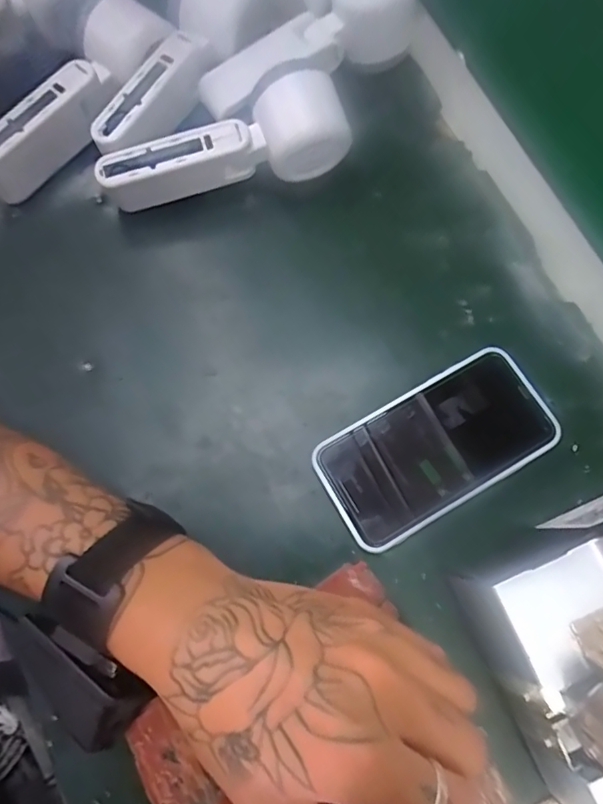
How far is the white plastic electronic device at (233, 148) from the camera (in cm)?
33.9
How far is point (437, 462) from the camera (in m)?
0.31
